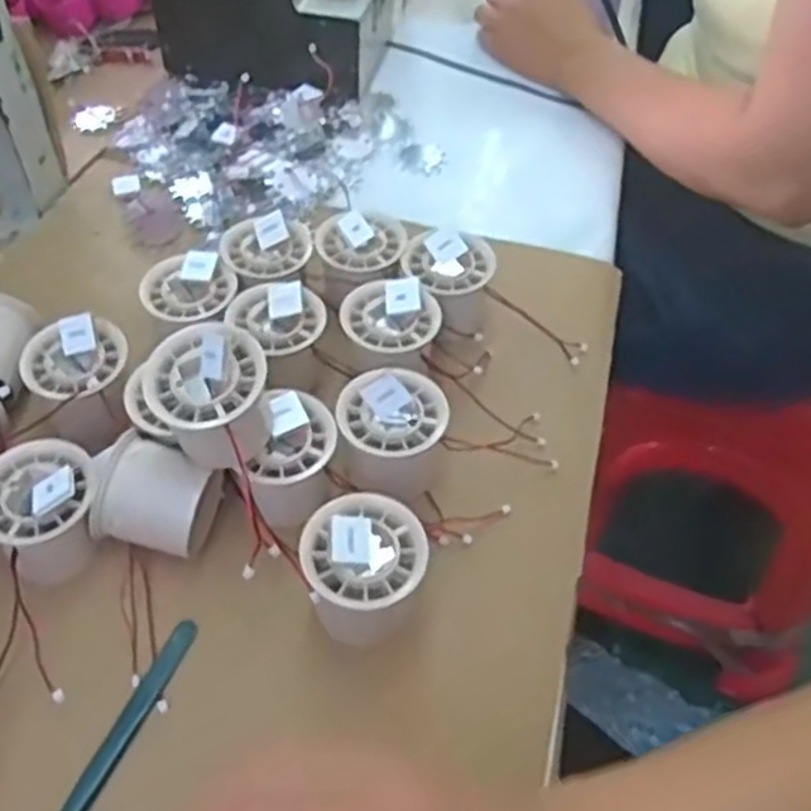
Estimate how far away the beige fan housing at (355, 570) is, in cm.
39.5
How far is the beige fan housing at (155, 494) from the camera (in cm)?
42.7
